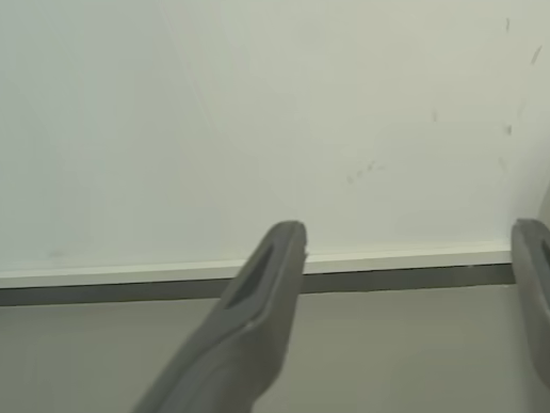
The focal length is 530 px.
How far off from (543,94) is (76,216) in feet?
2.16

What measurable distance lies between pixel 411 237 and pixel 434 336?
0.14m

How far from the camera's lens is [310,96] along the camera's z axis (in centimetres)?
63.1

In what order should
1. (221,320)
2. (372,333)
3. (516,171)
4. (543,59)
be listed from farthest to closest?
(372,333), (516,171), (543,59), (221,320)

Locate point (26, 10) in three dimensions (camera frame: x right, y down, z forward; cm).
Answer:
(-27.1, -22.1, 68.2)

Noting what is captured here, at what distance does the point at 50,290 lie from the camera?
3.076 ft

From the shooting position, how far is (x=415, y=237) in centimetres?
69.4

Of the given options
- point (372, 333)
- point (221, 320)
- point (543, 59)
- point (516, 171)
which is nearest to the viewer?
point (221, 320)

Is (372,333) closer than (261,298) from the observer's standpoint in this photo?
No

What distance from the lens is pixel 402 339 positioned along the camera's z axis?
0.68 m

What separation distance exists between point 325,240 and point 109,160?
299 mm

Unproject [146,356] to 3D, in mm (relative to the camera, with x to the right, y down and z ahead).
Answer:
(-172, 209, 797)

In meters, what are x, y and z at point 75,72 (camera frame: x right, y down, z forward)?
(-0.228, -0.160, 0.707)

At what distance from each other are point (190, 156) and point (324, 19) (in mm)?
257

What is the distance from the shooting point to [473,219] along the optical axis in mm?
653

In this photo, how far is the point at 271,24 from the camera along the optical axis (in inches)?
23.61

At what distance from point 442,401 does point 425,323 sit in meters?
0.12

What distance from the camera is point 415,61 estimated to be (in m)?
0.57

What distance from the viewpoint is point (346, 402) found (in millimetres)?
627

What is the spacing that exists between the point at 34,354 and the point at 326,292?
433mm

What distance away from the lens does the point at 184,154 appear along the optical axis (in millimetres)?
727

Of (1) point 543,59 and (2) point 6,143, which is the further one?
(2) point 6,143

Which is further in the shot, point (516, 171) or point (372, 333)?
point (372, 333)
